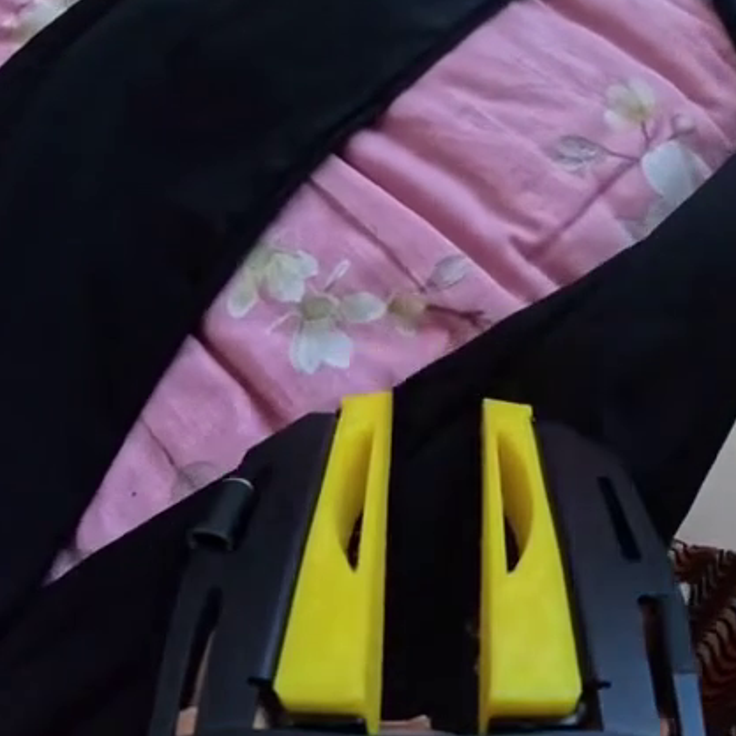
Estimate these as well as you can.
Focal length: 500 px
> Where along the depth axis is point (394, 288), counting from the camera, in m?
approx. 0.222 meters
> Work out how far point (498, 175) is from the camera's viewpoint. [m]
approx. 0.231 meters
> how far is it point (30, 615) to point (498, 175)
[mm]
approx. 314 millimeters
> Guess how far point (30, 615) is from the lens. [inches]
approx. 7.6 inches
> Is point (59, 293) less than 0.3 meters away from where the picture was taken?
yes
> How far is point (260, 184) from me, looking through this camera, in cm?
approx. 23.9 centimeters
